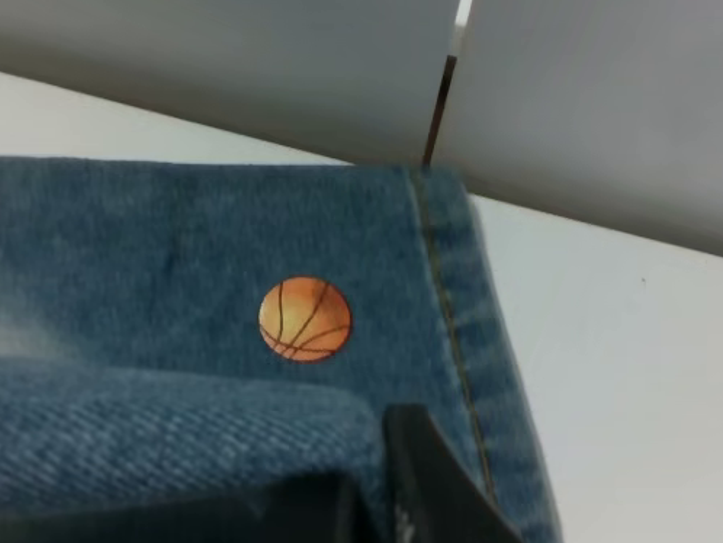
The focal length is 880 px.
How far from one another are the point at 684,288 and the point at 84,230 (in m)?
0.195

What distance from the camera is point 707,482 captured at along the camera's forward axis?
26.3cm

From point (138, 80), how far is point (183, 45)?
0.030 m

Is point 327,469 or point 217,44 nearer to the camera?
point 327,469

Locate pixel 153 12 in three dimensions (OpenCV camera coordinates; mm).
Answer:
(-68, -85, 288)

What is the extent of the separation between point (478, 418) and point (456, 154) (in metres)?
0.098

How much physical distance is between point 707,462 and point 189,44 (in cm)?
21.0

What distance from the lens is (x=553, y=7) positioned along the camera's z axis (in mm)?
250

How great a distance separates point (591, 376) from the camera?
0.277 metres

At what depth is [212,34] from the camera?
0.289m

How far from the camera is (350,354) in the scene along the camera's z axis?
266 millimetres

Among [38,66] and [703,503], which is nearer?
[703,503]

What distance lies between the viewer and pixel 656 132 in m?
0.282

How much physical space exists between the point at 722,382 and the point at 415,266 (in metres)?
0.101

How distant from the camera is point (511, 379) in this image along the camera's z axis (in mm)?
269

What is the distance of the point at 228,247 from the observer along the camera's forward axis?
0.918ft

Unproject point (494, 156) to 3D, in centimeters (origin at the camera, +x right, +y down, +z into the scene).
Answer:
(4.6, -4.0, 30.8)

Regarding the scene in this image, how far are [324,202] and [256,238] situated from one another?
0.026 m

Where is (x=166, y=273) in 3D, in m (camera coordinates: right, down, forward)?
(-0.061, 0.001, 0.273)

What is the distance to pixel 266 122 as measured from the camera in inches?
12.70

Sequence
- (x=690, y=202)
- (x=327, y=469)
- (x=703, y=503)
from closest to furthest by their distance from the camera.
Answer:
(x=327, y=469), (x=703, y=503), (x=690, y=202)

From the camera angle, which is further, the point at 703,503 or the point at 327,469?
the point at 703,503

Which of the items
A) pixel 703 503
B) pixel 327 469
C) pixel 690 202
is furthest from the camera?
pixel 690 202
